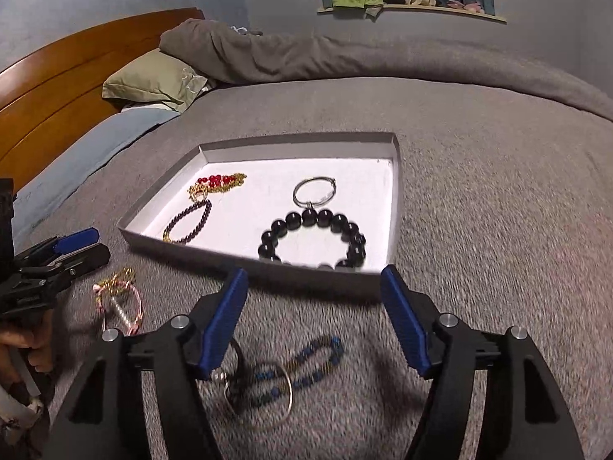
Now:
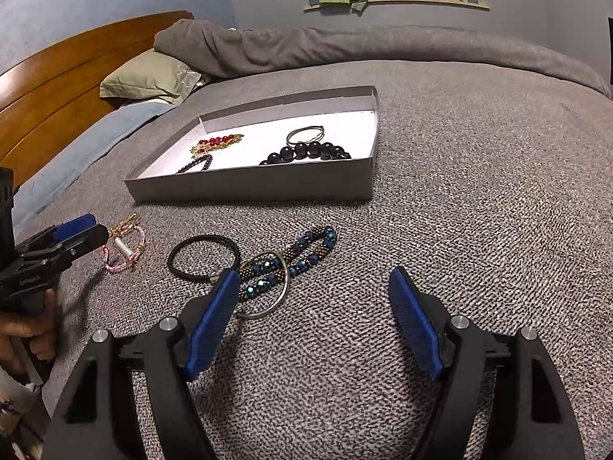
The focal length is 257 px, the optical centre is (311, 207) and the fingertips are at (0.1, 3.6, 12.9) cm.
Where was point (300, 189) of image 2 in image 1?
[307, 284]
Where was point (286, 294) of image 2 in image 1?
[290, 409]
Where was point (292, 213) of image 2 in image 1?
[297, 309]
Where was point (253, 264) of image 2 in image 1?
[256, 370]
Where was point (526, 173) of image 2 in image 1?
[548, 273]
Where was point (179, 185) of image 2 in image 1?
[175, 250]
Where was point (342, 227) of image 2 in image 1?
[350, 336]
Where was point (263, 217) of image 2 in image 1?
[266, 309]
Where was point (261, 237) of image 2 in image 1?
[264, 335]
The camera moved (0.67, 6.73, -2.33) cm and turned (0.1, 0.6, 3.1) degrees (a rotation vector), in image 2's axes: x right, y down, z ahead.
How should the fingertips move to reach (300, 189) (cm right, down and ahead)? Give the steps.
In image 1: (307, 284)
Lens distortion: small
Corrected for the turn = (307, 284) rotated by (-0.1, -0.6, -3.1) degrees = (308, 285)
Shift in y = 285 - 189 = 96 px
Pixels from centre = 285 - 207 = 78 px
Depth = (focal length · move down - pixels from centre · move ahead) / shift = (257 · 6.73 - 78 · (-2.33)) / 96 = (1729.61 - (-181.74)) / 96 = 1911.35 / 96 = 19.9 cm
Right of the camera = (x - centre x) · depth / focal length = (300 - 311) · 19.9 / 257 = -0.9 cm
Down from the camera = (y - centre y) · depth / focal length = (189 - 207) · 19.9 / 257 = -1.4 cm
From the fingertips = (right, down, depth) - fingertips = (-0.9, -1.4, 19.9) - (0.1, 3.6, 12.9) = (-1.0, -5.0, 7.0) cm
If I closed now, would that point be between the fingertips? no
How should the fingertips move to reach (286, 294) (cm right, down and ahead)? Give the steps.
In image 1: (290, 409)
Lens distortion: too large to triangulate
Depth ≈ 13.3 cm
Right of the camera ≈ -1.3 cm
Down from the camera ≈ 4.7 cm
From the fingertips = (right, down, depth) - fingertips = (-1.3, 4.7, 13.3) - (0.1, 3.6, 12.9) = (-1.4, 1.1, 0.4) cm
If I closed now, would that point be between the fingertips? maybe
